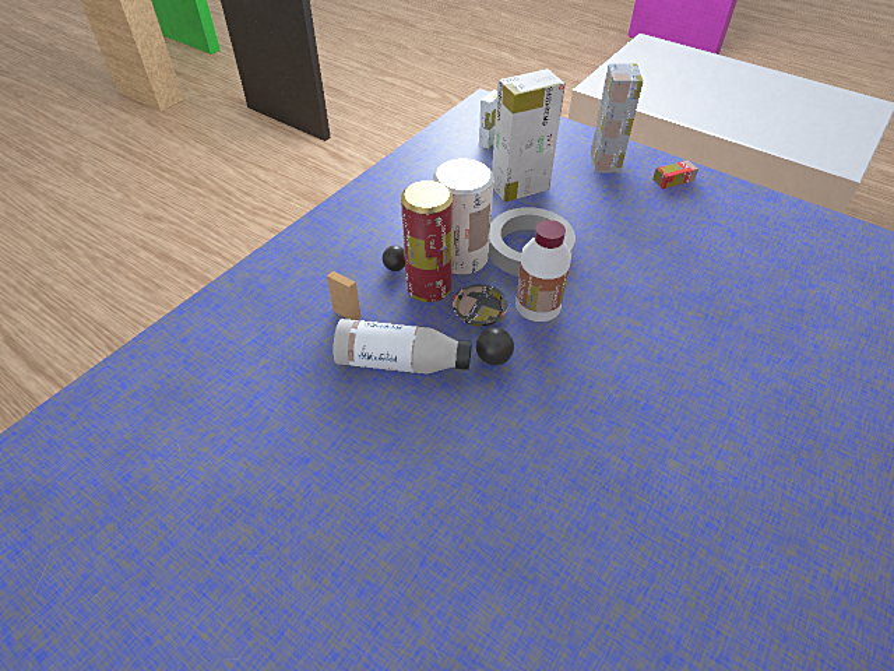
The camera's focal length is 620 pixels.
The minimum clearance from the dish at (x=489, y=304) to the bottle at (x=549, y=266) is 11 millimetres.
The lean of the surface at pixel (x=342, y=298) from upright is 0 deg.
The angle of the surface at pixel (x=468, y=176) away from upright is 90 deg.
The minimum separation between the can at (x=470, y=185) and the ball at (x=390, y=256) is 33 millimetres.
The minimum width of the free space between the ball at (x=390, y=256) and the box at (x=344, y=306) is 71 millimetres.
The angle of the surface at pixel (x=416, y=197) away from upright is 89 deg.
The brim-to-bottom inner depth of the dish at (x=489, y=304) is 7 millimetres.
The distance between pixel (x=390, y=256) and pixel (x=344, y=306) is 88 millimetres.
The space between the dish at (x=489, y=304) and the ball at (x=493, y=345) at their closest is 23 millimetres.
